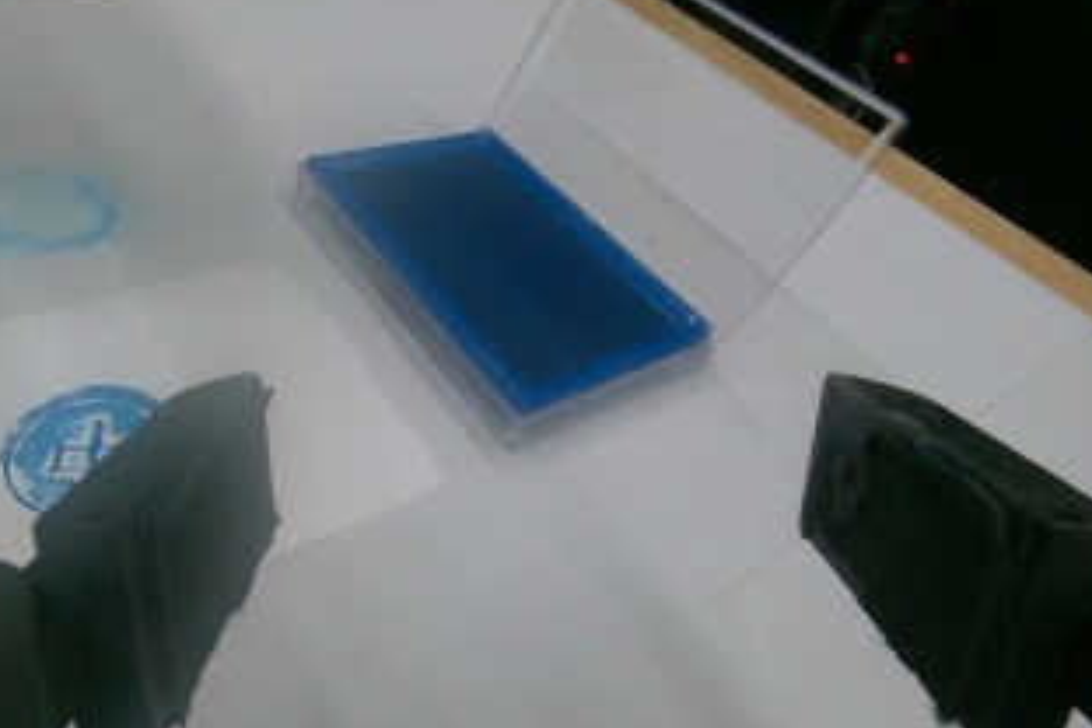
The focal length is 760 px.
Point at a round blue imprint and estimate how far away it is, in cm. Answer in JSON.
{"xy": [64, 435], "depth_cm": 19.3}
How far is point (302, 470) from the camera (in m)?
0.20
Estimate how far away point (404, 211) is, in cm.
26.7
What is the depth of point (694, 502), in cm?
22.2
